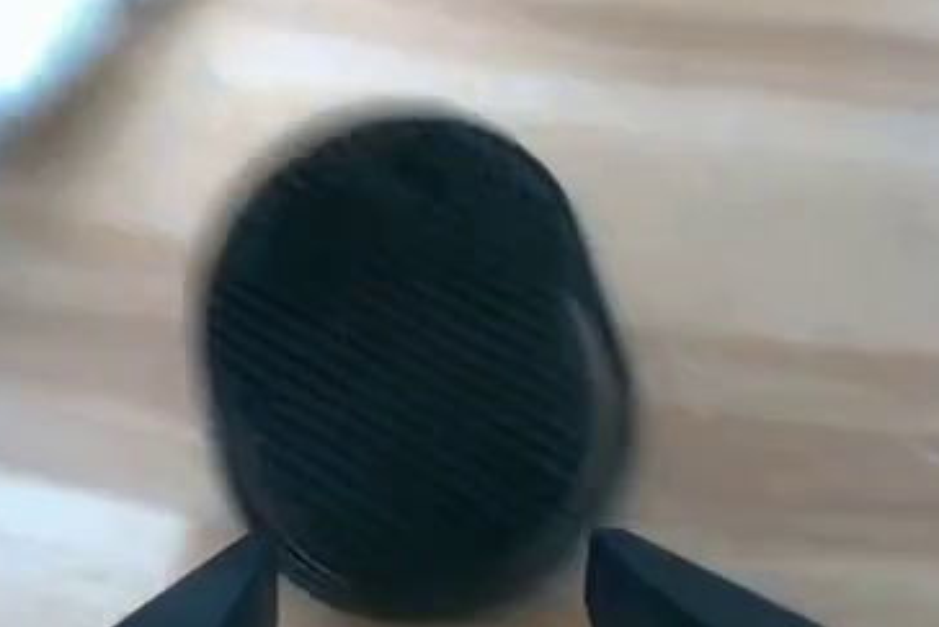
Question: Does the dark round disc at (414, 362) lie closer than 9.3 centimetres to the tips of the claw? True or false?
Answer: true

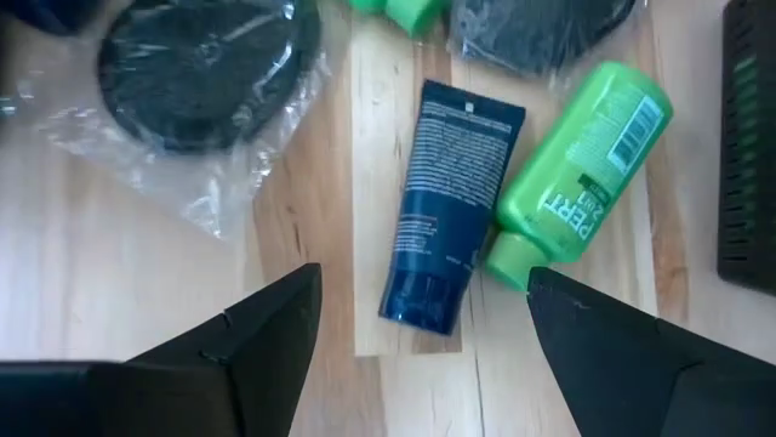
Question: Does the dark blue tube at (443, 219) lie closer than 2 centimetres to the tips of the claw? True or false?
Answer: false

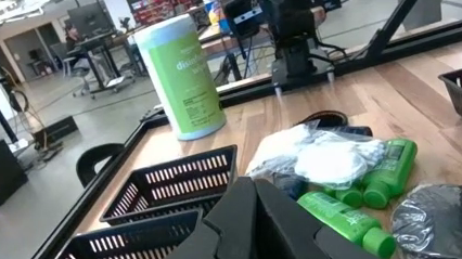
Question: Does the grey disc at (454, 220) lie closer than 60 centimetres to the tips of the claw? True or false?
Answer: true

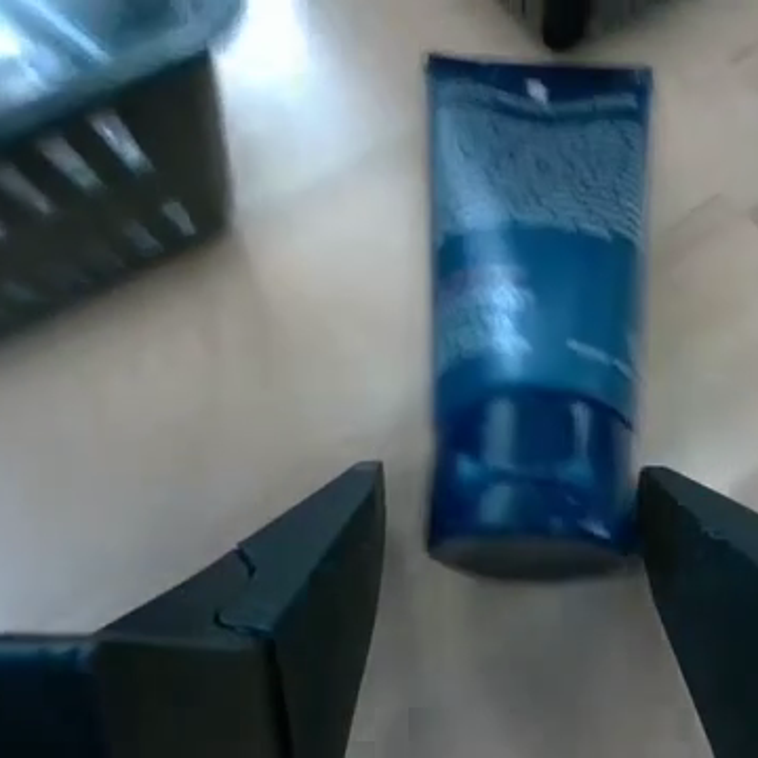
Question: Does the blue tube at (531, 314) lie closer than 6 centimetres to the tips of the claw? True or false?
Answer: true

